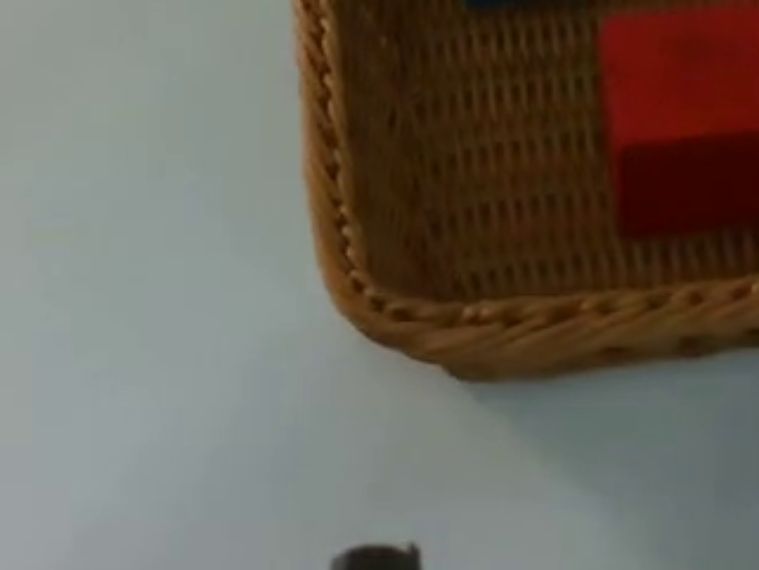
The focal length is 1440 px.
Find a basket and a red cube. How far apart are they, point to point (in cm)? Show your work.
Basket: pixel (469, 247), depth ≈ 45.5 cm
Red cube: pixel (701, 121), depth ≈ 40.6 cm
Gap across the image ≈ 7.0 cm
Depth gap = 45.5 - 40.6 = 4.9 cm
Distance = √(gap across the image² + depth gap²) = √(7.0² + 4.9²) = 8.5 cm
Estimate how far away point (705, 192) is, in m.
0.43
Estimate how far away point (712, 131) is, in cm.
40.4
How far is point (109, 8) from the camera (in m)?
0.54
